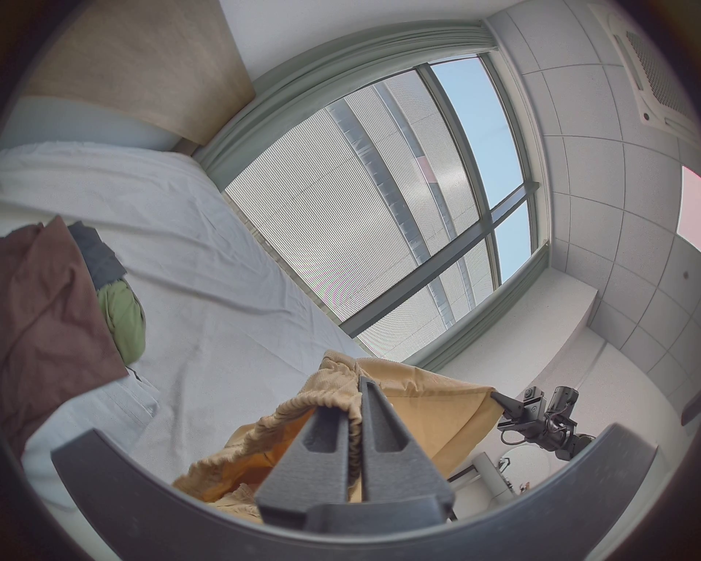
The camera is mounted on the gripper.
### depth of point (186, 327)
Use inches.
12.3 inches

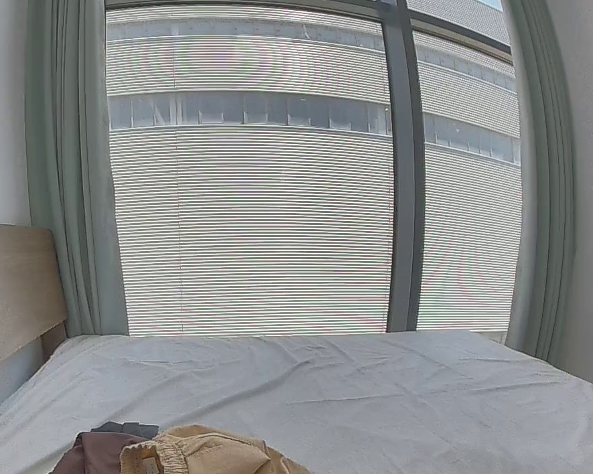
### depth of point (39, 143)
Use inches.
46.9 inches

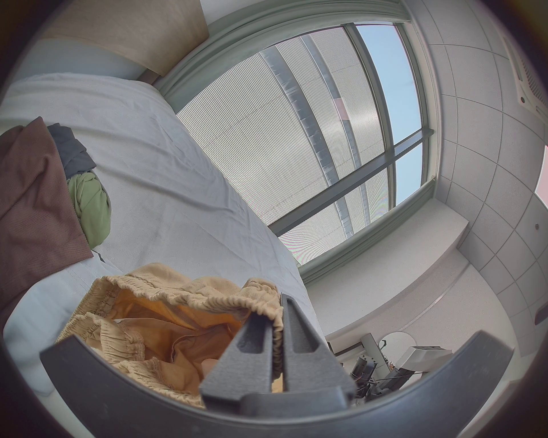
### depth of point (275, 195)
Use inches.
55.3 inches

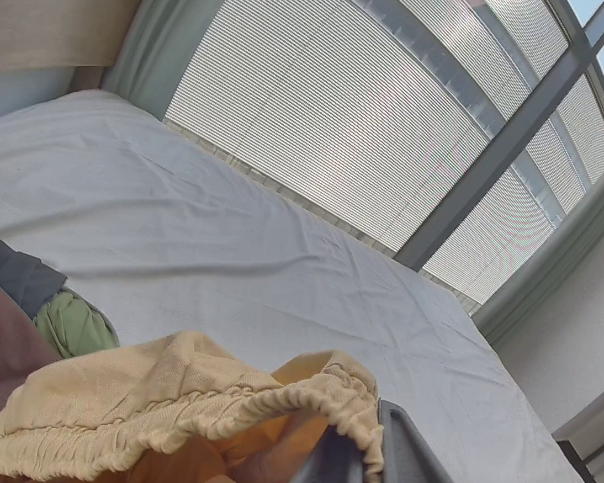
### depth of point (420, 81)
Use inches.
43.3 inches

